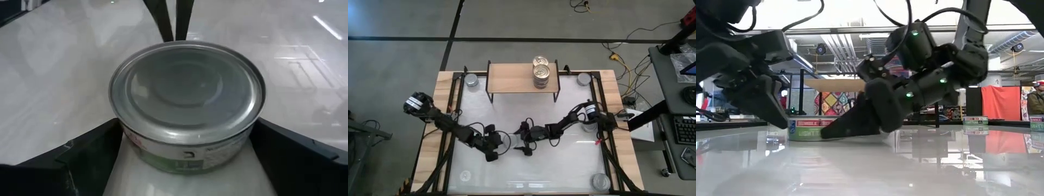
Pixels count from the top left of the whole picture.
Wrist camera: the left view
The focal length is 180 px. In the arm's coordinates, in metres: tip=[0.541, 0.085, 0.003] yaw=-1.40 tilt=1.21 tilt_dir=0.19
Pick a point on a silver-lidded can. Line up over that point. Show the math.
Silver-lidded can: at (187, 98)
Going straight down, the gripper lands at: (190, 127)
Gap right in the picture: about -0.002 m
Gap up in the picture: about -0.001 m
Picture right, in the arm's axes = (cos(yaw), sin(yaw)) = (cos(-1.40), sin(-1.40)) = (0.170, -0.985)
Picture up, in the arm's axes = (-sin(yaw), cos(yaw)) = (0.985, 0.170)
Move = gap right * picture right + gap up * picture up = -0.002 * (0.170, -0.985) + (-0.001) * (0.985, 0.170) = (-0.001, 0.002) m
Target = tip + move = (0.541, 0.085) + (-0.001, 0.002) = (0.540, 0.087) m
Length of the move = sqrt((-0.001)^2 + 0.002^2) = 0.002 m
Lined up before the move (within 0.02 m)? 0.002 < 0.02, so yes
